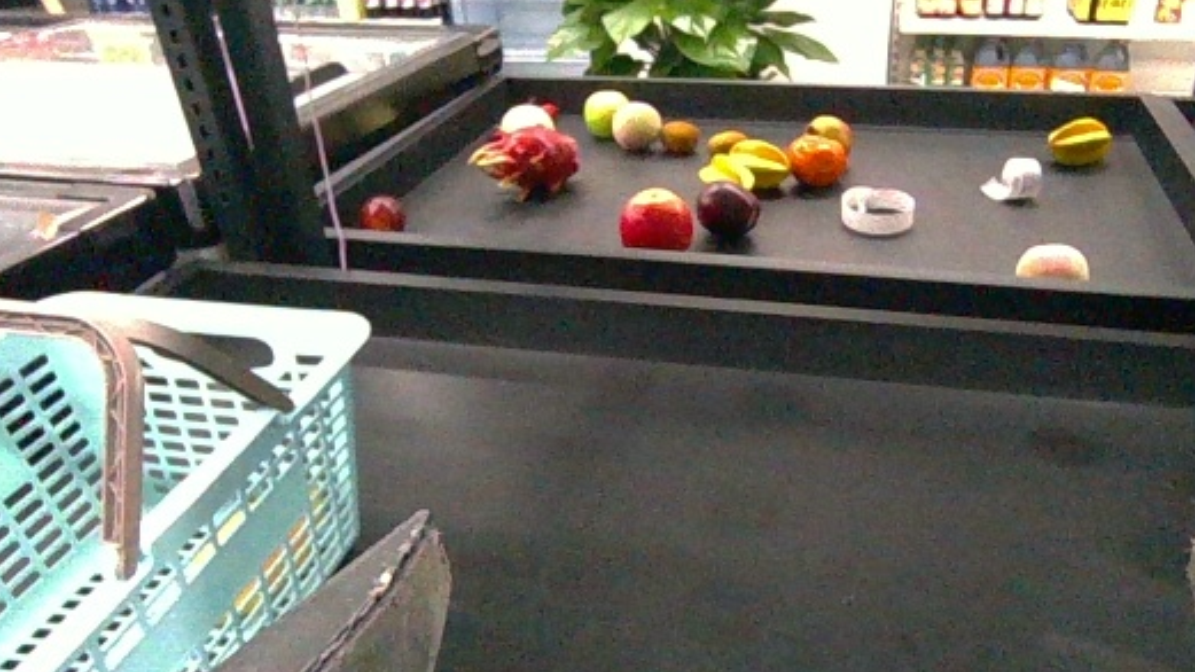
[request] Trading the positions of the orange fruit located at (817, 159) and the red fruit located at (530, 159), which of them, the orange fruit located at (817, 159) or the red fruit located at (530, 159), moves to the right?
[reply] The red fruit.
[request] Mirror the photo across its vertical centre line. From the red fruit located at (530, 159), which way is the orange fruit located at (817, 159) now, left or right?
[reply] Left.
